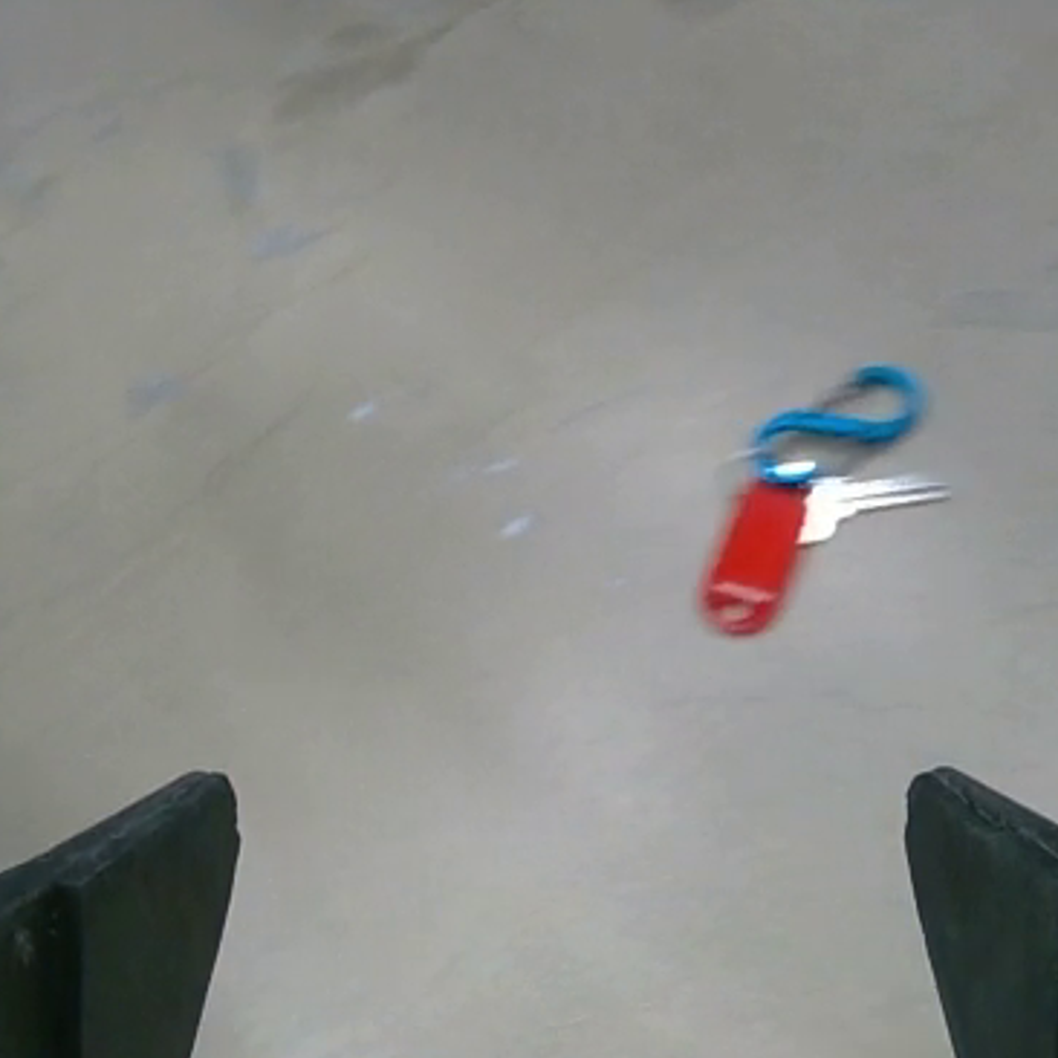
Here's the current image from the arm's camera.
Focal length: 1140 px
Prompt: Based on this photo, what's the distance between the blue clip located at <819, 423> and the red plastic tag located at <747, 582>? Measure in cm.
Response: 5.1 centimetres

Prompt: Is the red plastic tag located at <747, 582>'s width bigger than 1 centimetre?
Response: yes

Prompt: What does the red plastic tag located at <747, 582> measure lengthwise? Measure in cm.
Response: 4.6 centimetres

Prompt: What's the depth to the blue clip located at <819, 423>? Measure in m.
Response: 0.321 metres

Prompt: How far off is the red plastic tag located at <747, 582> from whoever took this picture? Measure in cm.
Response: 31.3 centimetres

